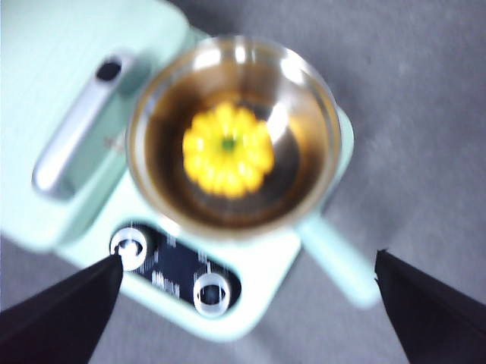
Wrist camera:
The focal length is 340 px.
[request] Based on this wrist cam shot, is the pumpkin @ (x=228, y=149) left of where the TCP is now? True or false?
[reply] true
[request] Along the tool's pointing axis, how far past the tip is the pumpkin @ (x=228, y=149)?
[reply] 0.165 m
